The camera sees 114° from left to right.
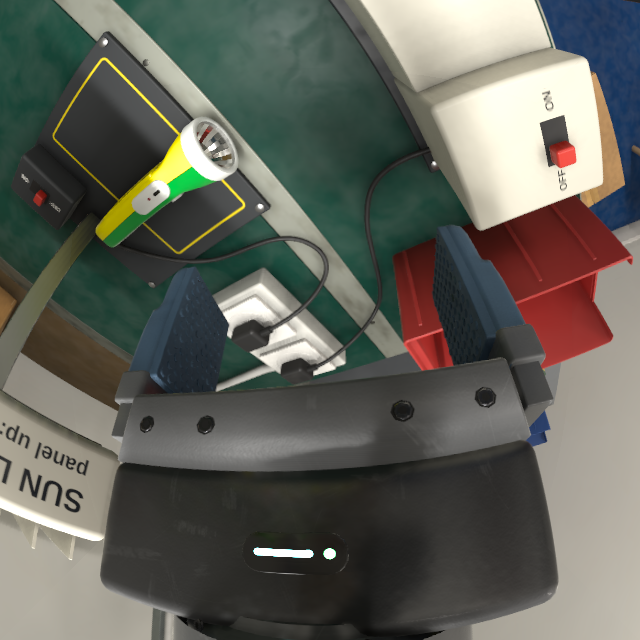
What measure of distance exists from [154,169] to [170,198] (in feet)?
0.103

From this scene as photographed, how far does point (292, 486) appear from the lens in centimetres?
5.4

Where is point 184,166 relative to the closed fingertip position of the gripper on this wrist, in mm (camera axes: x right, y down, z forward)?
(-105, -103, 85)

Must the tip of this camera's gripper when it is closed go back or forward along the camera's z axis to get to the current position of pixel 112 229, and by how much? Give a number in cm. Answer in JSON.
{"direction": "forward", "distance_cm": 14.2}

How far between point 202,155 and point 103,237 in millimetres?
164

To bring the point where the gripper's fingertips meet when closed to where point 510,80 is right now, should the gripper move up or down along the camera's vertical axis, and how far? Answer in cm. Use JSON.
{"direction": "up", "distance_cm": 10.3}

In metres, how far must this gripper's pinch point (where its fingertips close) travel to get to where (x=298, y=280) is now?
0.270

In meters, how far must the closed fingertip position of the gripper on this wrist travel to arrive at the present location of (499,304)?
0.072

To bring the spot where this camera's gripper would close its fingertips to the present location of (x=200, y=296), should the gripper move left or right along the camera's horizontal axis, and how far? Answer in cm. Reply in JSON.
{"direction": "left", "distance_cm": 4.8}

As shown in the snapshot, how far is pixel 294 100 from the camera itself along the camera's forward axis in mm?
229

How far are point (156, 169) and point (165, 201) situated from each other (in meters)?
0.031

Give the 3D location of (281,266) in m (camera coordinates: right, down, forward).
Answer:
(-0.046, -0.064, 0.379)

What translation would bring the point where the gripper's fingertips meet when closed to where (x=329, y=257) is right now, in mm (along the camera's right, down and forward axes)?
(11, -56, 236)

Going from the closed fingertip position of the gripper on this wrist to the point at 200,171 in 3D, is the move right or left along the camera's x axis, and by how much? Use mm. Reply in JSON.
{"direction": "left", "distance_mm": 92}

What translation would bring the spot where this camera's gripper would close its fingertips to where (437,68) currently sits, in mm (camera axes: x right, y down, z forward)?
(68, -128, 6)

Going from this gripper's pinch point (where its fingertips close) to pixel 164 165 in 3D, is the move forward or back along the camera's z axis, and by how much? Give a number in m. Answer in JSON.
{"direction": "forward", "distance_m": 0.091}

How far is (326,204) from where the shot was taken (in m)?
0.312

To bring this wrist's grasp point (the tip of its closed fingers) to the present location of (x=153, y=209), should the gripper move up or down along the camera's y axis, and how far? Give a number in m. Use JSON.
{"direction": "up", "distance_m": 0.085}

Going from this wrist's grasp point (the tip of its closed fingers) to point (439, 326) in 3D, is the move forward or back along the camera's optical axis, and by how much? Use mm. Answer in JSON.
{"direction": "forward", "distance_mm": 136}

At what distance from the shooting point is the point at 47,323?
49.0 cm
